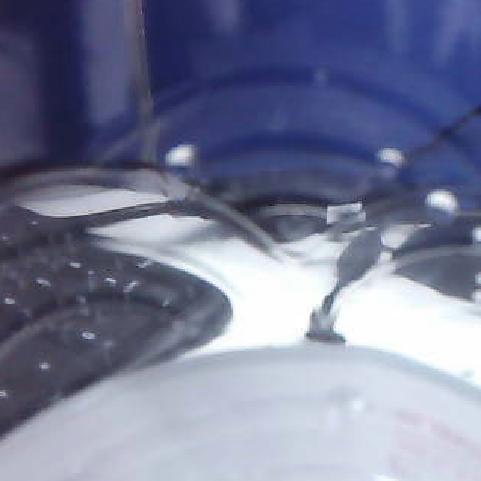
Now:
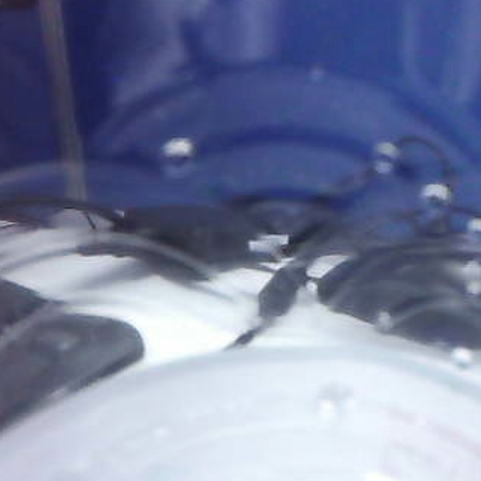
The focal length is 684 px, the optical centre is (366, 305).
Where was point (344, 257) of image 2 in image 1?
[417, 227]
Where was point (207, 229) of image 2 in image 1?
[286, 196]
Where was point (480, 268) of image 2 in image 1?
out of view
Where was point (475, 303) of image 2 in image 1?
out of view
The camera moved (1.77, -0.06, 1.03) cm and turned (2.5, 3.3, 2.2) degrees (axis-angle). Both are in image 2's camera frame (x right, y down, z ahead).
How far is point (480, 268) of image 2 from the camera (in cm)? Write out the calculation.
Match in image 1: out of view, so can't triangulate
Depth ≈ 33.3 cm
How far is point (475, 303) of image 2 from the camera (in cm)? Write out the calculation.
Match in image 1: out of view, so can't triangulate
Depth ≈ 32.9 cm
